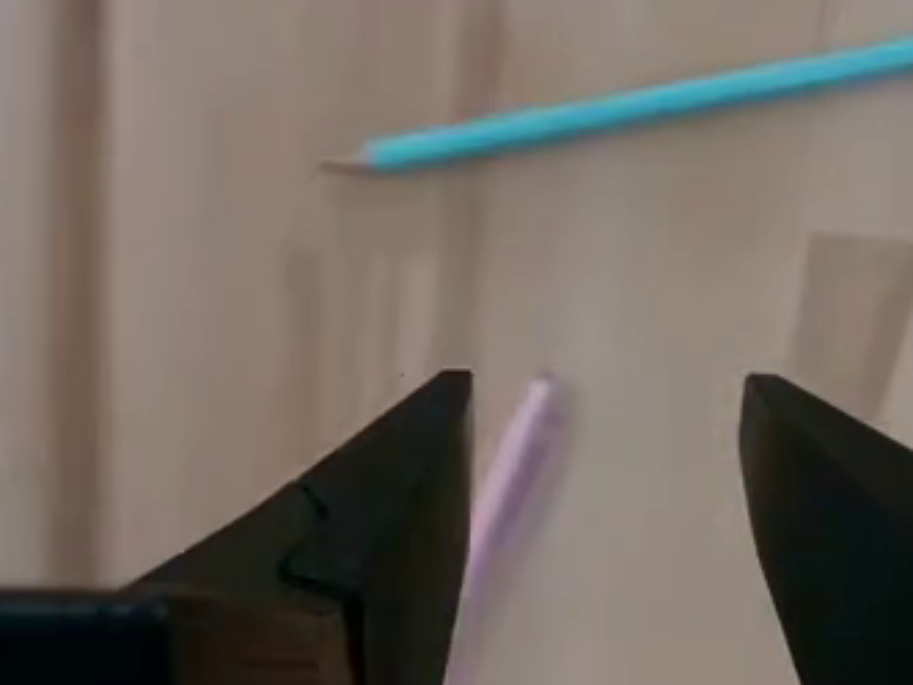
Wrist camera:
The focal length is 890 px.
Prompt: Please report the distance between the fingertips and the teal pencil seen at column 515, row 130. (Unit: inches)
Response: 4.9 inches.

